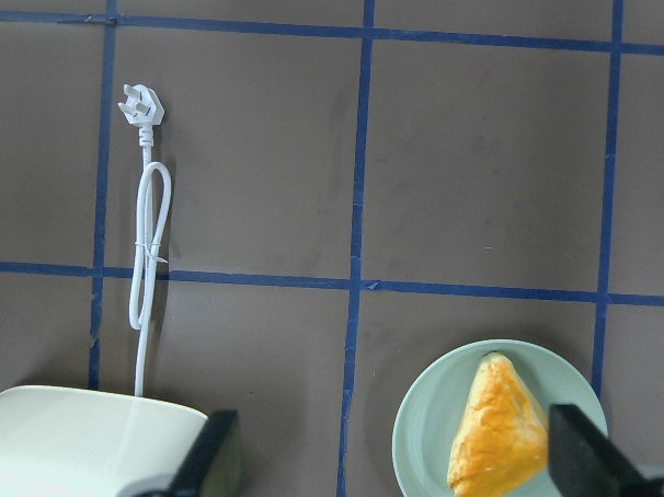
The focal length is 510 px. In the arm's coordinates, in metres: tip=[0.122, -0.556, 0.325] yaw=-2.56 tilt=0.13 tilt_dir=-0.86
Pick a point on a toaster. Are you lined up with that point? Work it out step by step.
Toaster: pixel (98, 442)
Spot straight below the gripper: (373, 306)
Error right in the picture: about -0.233 m
Error up in the picture: about -0.104 m
Picture right, in the arm's axes = (cos(yaw), sin(yaw)) = (cos(-2.56), sin(-2.56)) = (-0.836, -0.549)
Picture up, in the arm's axes = (-sin(yaw), cos(yaw)) = (0.549, -0.836)
Move = error right * picture right + error up * picture up = -0.233 * (-0.836, -0.549) + (-0.104) * (0.549, -0.836) = (0.138, 0.215) m
Goal = tip + move = (0.122, -0.556) + (0.138, 0.215) = (0.260, -0.341) m
Distance to move = sqrt(0.138^2 + 0.215^2) = 0.255 m
Lined up (within 0.02 m)? 0.255 >= 0.02, so no
